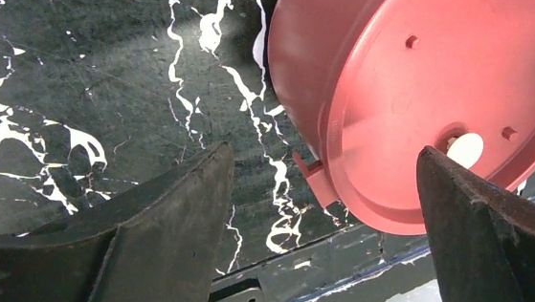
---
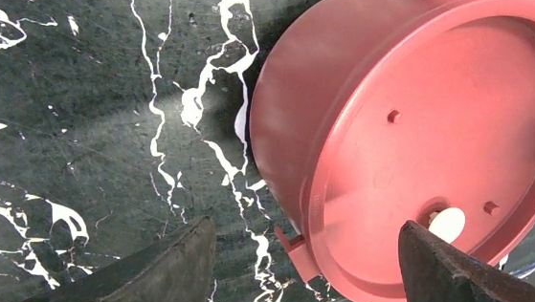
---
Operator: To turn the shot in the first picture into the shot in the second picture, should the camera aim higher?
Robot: Yes.
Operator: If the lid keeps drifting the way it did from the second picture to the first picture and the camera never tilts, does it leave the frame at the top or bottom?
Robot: Top.
